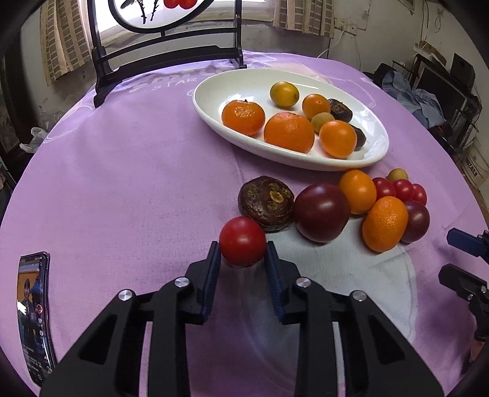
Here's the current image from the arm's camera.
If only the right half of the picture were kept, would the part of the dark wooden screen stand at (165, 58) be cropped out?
Yes

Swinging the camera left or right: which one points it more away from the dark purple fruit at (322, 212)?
Left

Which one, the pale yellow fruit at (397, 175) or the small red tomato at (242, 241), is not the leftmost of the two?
The pale yellow fruit

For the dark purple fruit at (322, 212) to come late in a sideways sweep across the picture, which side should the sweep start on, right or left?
Left

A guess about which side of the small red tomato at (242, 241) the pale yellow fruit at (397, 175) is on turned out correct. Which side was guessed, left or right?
Right

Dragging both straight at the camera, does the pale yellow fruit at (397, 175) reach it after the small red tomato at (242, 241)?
Yes

